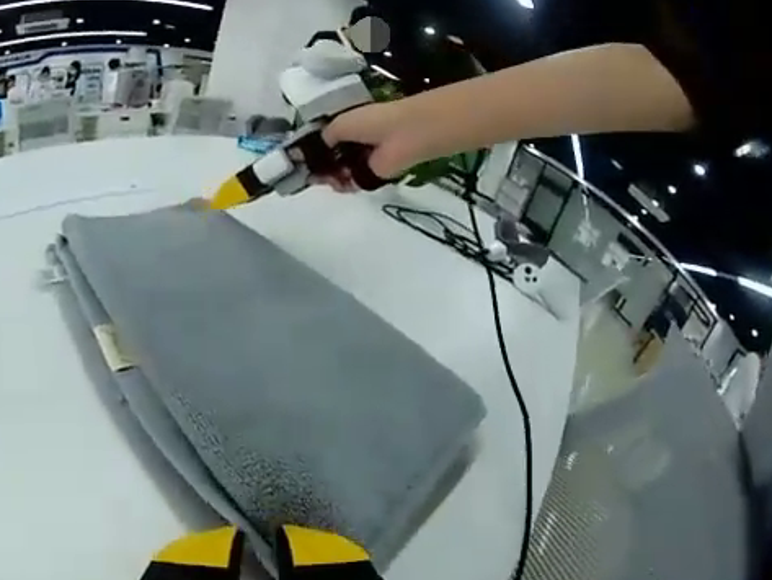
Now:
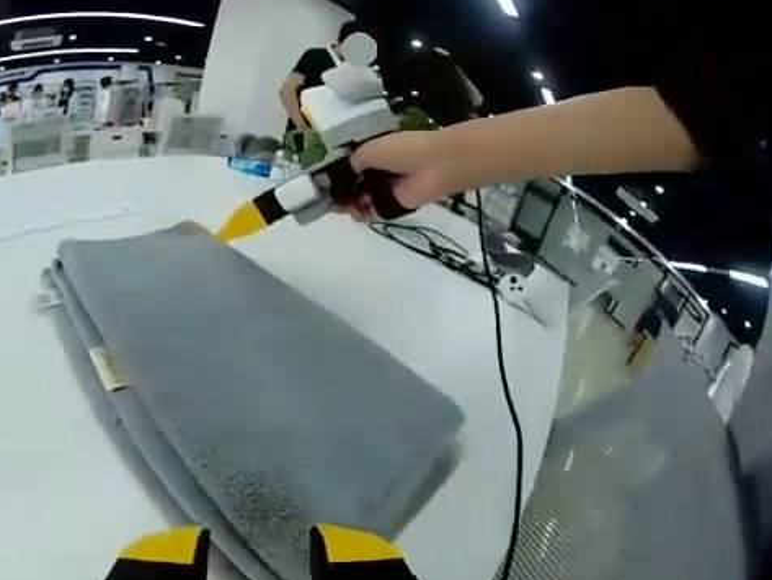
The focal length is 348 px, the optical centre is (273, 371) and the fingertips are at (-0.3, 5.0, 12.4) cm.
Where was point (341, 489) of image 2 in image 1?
[361, 480]
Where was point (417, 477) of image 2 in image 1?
[439, 469]
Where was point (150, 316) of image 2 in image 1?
[159, 292]
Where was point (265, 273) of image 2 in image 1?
[279, 253]
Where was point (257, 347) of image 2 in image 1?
[271, 327]
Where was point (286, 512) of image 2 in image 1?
[306, 506]
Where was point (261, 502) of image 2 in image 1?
[279, 494]
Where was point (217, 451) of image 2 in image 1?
[231, 439]
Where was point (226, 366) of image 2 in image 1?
[239, 346]
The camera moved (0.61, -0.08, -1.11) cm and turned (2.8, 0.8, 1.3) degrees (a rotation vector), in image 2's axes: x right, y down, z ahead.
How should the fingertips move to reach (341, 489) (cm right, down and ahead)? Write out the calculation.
In image 1: (361, 480)
Lens distortion: too large to triangulate
Estimated depth ≈ 15.4 cm
Right of the camera ≈ 3.1 cm
Down from the camera ≈ 5.5 cm
From the fingertips = (right, down, depth) − fingertips = (3.1, 5.5, 15.4) − (-0.3, 5.0, 12.4) = (3.4, 0.5, 3.0) cm
Between the fingers? no
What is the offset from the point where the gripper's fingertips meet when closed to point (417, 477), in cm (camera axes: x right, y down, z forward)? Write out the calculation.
In image 1: (439, 469)
Lens distortion: too large to triangulate
Estimated depth ≈ 16.6 cm
Right of the camera ≈ 7.5 cm
Down from the camera ≈ 5.6 cm
From the fingertips = (right, down, depth) − fingertips = (7.5, 5.6, 16.6) − (-0.3, 5.0, 12.4) = (7.8, 0.6, 4.2) cm
Between the fingers? no
